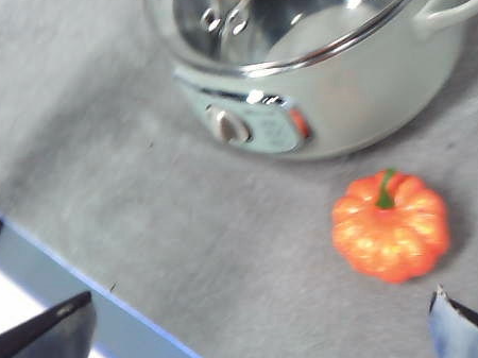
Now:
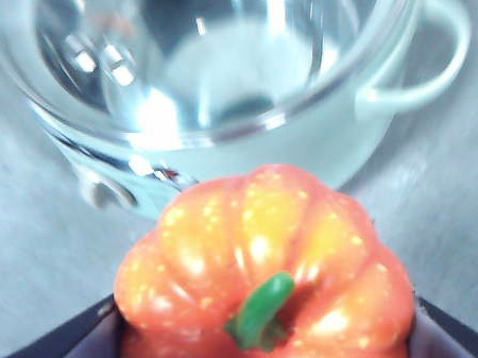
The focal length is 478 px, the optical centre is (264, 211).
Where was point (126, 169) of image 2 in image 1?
[243, 99]
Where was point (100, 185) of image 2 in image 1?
[225, 119]
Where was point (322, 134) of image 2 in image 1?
[390, 54]
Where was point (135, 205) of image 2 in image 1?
[250, 138]
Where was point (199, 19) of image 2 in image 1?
[291, 9]
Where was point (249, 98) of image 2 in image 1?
hidden
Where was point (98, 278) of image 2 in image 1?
[224, 213]
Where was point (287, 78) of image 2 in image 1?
hidden
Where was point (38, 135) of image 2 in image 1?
[173, 117]
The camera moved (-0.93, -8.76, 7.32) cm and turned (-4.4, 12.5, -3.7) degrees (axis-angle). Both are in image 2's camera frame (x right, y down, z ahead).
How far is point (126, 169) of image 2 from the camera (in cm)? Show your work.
Same point in image 1: (243, 99)
Lens distortion: small
Corrected for the turn = (243, 99) rotated by (4.4, -12.5, 3.7) degrees = (143, 50)
Disparity in y = 50 - 169 = -119 px
Pixels from centre = 50 - 211 = -161 px
Depth = (focal length * move down - pixels from centre * move ahead) / disparity = (478 * (-8.76) - (-161) * 7.32) / (-119) = (-4187.28 - (-1178.52)) / (-119) = -3008.76 / (-119) = 25.3 cm
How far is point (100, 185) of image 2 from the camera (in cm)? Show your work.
Same point in image 1: (225, 119)
Lens distortion: small
Corrected for the turn = (225, 119) rotated by (4.4, -12.5, 3.7) degrees = (122, 69)
Disparity in y = 69 - 185 = -116 px
Pixels from centre = 69 - 211 = -142 px
Depth = (focal length * move down - pixels from centre * move ahead) / disparity = (478 * (-8.76) - (-142) * 7.32) / (-116) = (-4187.28 - (-1039.44)) / (-116) = -3147.84 / (-116) = 27.1 cm
